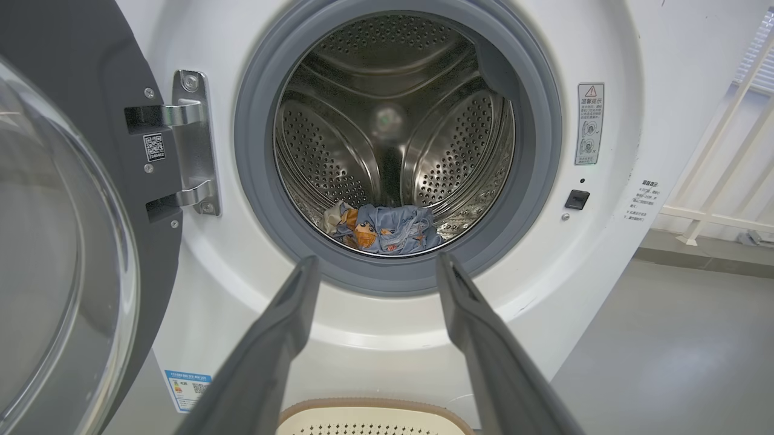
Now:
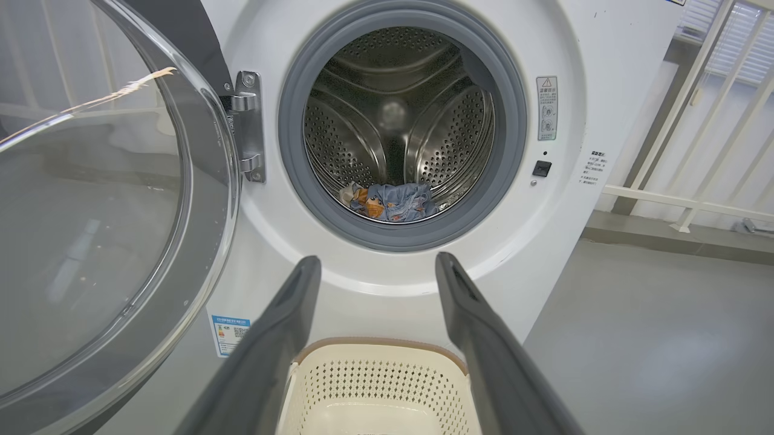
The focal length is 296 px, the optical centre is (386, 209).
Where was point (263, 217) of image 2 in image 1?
[221, 257]
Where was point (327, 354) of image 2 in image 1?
[307, 419]
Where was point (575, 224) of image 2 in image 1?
[615, 266]
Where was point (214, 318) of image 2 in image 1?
[167, 372]
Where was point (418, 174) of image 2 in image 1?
[416, 189]
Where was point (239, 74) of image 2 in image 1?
[177, 74]
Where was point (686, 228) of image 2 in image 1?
[693, 241]
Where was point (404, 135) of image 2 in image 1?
[400, 146]
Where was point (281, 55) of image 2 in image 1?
[233, 47]
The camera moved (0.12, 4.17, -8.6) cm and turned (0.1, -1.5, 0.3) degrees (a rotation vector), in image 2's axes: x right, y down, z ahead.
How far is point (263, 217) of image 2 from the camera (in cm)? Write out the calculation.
Match in image 1: (221, 257)
Lens distortion: small
With the camera's turn undone = (221, 257) rotated by (-0.1, 1.5, -0.3) degrees = (231, 258)
Shift in y = 258 - 217 = 41 px
Pixels from centre = 258 - 209 = 49 px
Depth = (focal length * move down - pixels from centre * move ahead) / shift = (296 * 4.17 - 49 * (-8.6)) / 41 = (1234.32 - (-421.4)) / 41 = 1655.72 / 41 = 40.4 cm
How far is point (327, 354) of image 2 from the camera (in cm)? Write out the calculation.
Match in image 1: (307, 419)
Lens distortion: small
With the camera's turn undone = (307, 419) rotated by (-0.1, 1.5, -0.3) degrees = (316, 419)
Shift in y = 419 - 354 = 65 px
Pixels from centre = 419 - 209 = 210 px
Depth = (focal length * move down - pixels from centre * move ahead) / shift = (296 * 4.17 - 210 * (-8.6)) / 65 = (1234.32 - (-1806)) / 65 = 3040.32 / 65 = 46.8 cm
